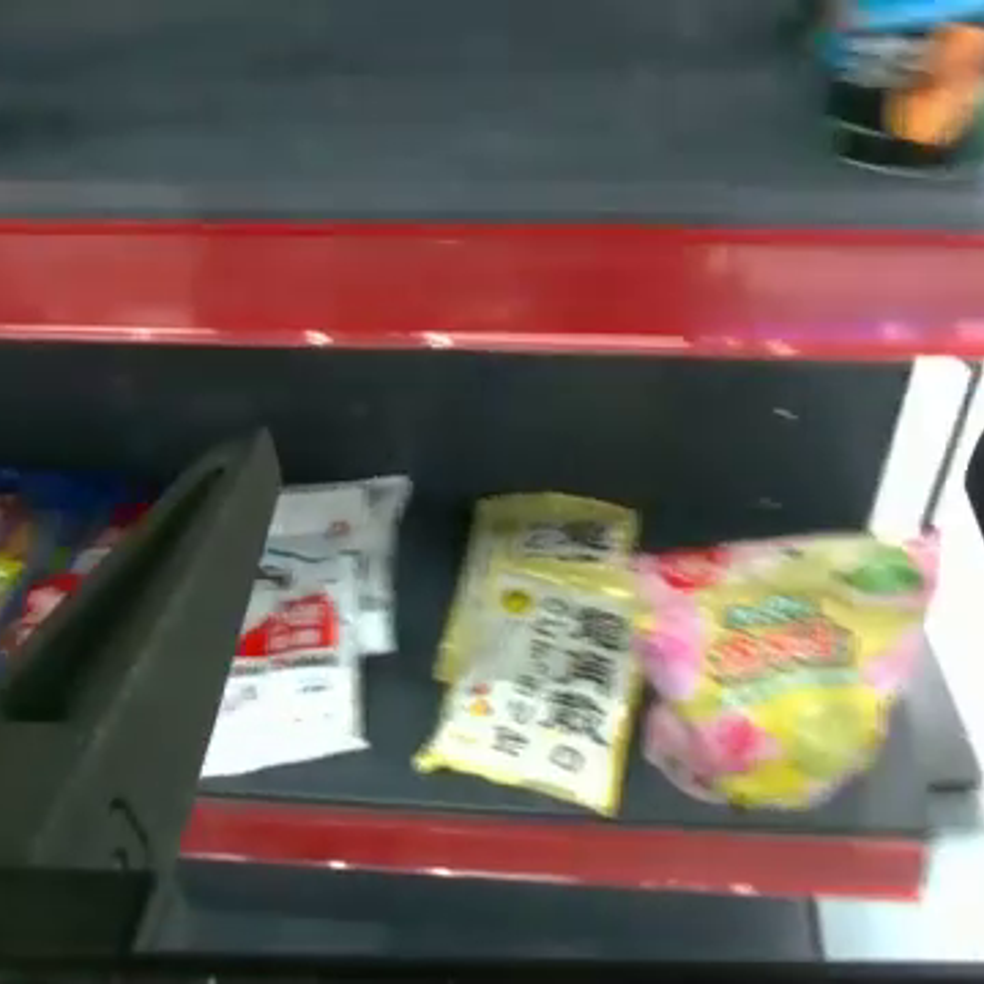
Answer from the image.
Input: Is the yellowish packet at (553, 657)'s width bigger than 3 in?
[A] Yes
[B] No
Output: [A] Yes
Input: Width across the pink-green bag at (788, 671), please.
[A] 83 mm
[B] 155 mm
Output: [B] 155 mm
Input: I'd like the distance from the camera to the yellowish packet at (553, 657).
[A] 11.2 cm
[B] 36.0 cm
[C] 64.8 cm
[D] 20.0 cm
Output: [C] 64.8 cm
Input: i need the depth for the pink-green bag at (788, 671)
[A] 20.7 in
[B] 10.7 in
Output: [A] 20.7 in
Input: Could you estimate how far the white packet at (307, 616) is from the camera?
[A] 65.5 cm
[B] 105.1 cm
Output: [A] 65.5 cm
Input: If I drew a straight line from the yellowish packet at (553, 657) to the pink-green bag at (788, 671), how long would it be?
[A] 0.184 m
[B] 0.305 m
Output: [A] 0.184 m
